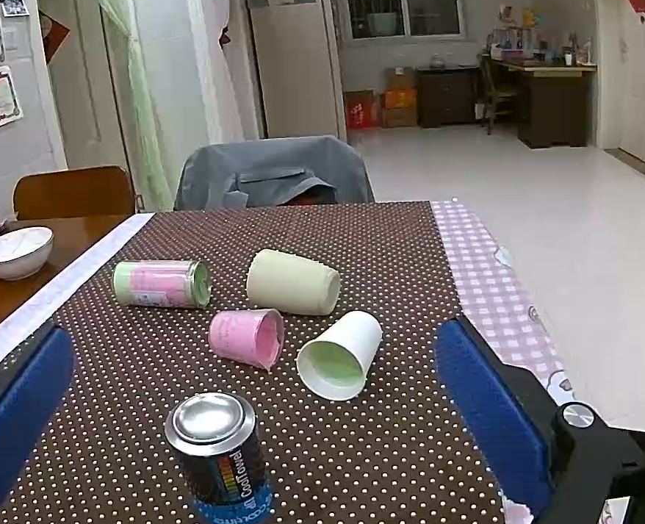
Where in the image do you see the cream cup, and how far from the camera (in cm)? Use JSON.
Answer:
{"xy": [293, 282], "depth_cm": 56.5}

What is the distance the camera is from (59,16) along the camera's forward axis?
6.462 feet

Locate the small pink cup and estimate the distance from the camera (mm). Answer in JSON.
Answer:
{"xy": [245, 336], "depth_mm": 482}

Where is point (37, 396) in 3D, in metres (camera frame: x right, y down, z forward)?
(-0.064, 0.034, 0.088)

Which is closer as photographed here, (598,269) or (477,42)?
(598,269)

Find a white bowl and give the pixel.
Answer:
(14,252)

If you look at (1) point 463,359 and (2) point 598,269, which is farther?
(2) point 598,269

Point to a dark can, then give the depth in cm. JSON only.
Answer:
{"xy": [221, 458], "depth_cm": 27.8}

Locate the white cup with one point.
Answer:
(340, 355)

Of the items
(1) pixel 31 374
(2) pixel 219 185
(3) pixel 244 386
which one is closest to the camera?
(1) pixel 31 374

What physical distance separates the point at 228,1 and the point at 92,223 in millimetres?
2614

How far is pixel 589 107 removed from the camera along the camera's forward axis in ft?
11.31

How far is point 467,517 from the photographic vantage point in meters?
0.31

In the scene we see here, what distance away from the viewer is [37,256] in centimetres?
73.0

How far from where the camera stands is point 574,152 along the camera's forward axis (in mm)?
3440

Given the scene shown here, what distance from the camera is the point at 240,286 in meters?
0.67

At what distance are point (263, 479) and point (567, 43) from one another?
4692 mm

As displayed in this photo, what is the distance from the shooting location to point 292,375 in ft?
1.62

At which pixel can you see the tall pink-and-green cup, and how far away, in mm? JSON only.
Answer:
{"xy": [161, 285], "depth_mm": 595}

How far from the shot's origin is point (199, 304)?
2.014ft

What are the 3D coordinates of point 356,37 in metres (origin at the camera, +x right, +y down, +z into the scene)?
(0.449, -2.511, 4.698)

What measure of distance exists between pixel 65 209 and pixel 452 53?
472.1 cm

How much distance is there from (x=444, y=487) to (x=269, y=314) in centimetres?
27.1
